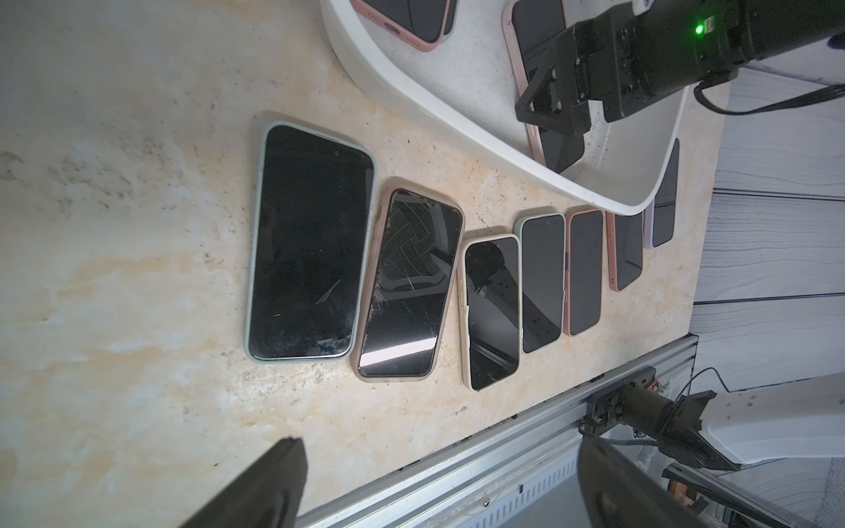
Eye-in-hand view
My fingers reach the phone at <309, 237> once I move 8.5 cm to the left, 1.8 cm up and 13.4 cm forward.
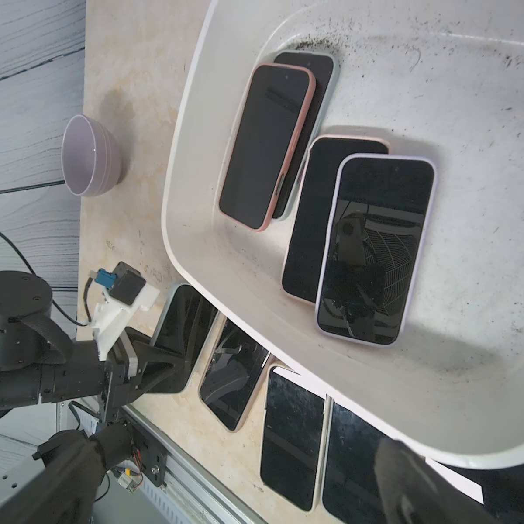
My fingers reach the white storage box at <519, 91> once I move 19.1 cm to the right, 10.3 cm up and 17.2 cm forward.
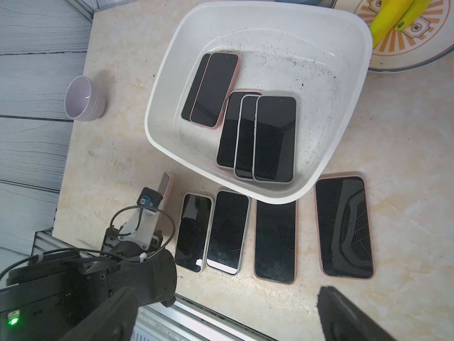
My fingers reach the pink phone at <223, 64> once I move 1.5 cm to the left, 10.9 cm up and 40.0 cm forward.
